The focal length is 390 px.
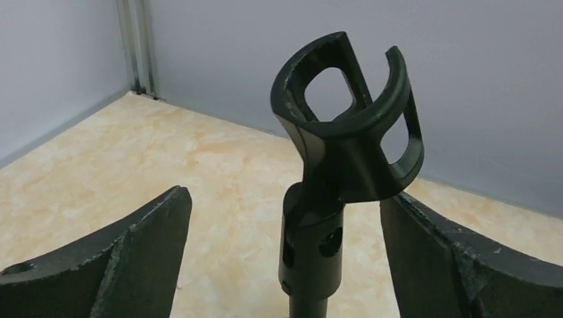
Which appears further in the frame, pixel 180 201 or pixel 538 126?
pixel 538 126

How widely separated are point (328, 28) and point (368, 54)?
55 millimetres

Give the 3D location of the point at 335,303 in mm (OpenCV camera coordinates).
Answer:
(41, 108, 292)

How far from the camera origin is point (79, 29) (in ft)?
1.530

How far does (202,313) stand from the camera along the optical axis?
0.909 feet

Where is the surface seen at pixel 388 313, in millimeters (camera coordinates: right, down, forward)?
(80, 115, 289)

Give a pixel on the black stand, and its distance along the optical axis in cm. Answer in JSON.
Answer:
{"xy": [345, 126], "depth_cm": 10.1}

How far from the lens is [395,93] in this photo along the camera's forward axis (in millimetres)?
103

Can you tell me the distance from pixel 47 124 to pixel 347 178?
0.458 m

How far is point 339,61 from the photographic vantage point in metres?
0.121

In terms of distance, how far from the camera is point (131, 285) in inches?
3.71

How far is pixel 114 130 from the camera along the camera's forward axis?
1.478 feet

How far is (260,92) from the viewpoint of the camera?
20.18 inches

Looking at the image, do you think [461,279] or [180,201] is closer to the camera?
[461,279]

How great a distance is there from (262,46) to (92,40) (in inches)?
8.63

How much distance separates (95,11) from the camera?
47.9cm

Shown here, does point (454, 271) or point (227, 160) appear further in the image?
point (227, 160)

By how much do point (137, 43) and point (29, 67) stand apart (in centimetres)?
15.2
